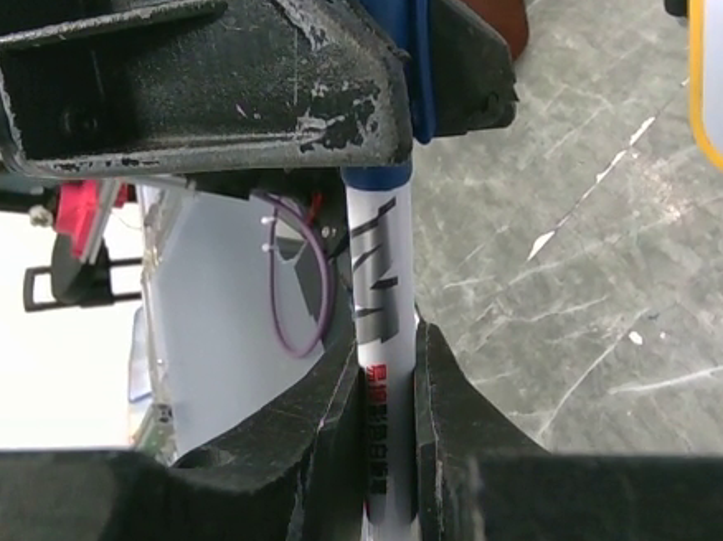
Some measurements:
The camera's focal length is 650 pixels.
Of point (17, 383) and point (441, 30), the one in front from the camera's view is point (441, 30).
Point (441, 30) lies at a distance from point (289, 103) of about 2 centimeters.
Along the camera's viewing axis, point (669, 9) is 31 centimeters out.
